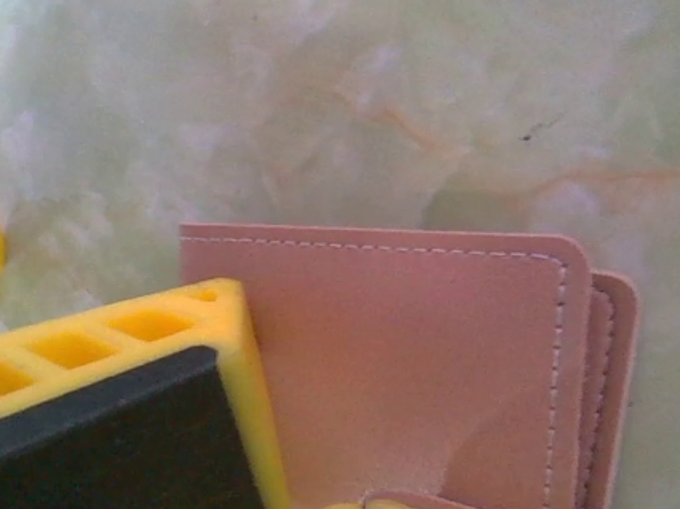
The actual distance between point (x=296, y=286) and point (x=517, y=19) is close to 5.6 centimetres.
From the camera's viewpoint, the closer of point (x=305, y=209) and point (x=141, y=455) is point (x=141, y=455).
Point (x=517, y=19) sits 9.7 centimetres from the camera.
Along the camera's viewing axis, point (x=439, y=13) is 10.3 centimetres out.
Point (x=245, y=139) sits 12.2 centimetres from the camera.
